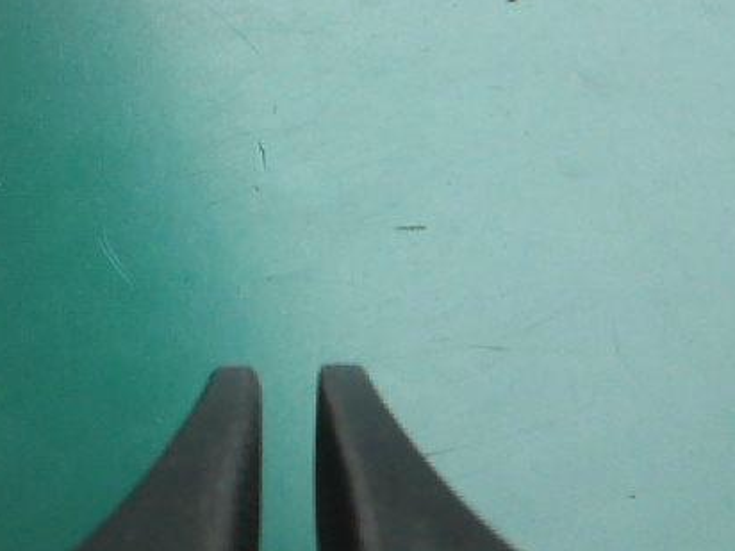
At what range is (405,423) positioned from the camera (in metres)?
0.233

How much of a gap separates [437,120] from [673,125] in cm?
6.6

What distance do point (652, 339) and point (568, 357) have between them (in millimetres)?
22

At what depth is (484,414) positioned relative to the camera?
23.3 centimetres

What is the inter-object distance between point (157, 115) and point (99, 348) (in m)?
0.075

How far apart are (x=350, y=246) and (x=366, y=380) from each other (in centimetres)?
13.8

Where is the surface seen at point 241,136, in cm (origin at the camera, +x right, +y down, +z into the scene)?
(-3.8, -4.2, 26.3)

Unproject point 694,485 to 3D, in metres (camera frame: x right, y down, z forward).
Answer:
(0.077, 0.050, 0.226)

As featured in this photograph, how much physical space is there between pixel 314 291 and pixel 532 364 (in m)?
0.060

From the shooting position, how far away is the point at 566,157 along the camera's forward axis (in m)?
0.258

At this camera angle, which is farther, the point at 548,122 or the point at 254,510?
the point at 548,122

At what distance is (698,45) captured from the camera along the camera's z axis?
0.883ft

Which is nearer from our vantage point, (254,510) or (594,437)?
(254,510)

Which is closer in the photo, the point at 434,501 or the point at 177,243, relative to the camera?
the point at 434,501

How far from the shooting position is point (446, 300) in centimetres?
24.3

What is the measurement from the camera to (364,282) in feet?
0.807

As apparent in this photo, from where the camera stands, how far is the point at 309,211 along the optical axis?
25.4 centimetres

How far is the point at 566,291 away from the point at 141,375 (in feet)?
0.382

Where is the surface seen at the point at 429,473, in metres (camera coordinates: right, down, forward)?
(0.006, 0.020, 0.092)

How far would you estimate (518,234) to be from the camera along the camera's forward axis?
0.819ft

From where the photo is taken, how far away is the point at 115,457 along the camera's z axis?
0.758 ft
